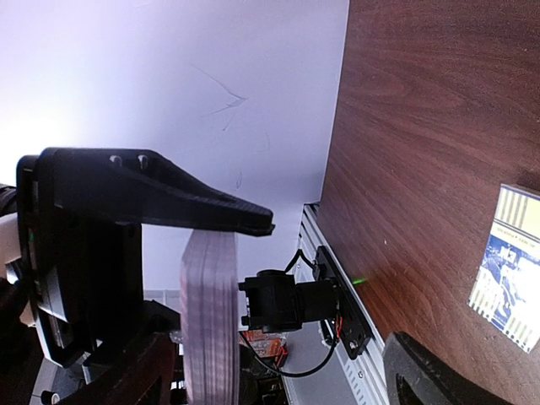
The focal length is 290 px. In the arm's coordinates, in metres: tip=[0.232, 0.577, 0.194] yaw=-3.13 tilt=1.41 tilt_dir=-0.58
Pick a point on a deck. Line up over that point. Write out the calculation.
Deck: at (209, 313)
Going straight down, the gripper lands at: (538, 288)
Offset right in the picture ≈ 0.033 m, ignoring height (the point only appears left of the landing spot because of the viewpoint)
Offset up in the picture ≈ 0.024 m, ignoring height (the point only appears below the landing spot because of the viewpoint)
Picture right, in the arm's axes = (cos(yaw), sin(yaw)) = (cos(-3.13), sin(-3.13)) = (-1.000, -0.012)
Picture up, in the arm's axes = (-sin(yaw), cos(yaw)) = (0.012, -1.000)
Move = offset right * picture right + offset up * picture up = 0.033 * (-1.000, -0.012) + 0.024 * (0.012, -1.000) = (-0.033, -0.024) m
Goal = tip + move = (0.232, 0.577) + (-0.033, -0.024) = (0.199, 0.553) m
Distance to move = sqrt((-0.033)^2 + (-0.024)^2) = 0.041 m
Lined up before moving (within 0.02 m)? 0.041 >= 0.02, so no
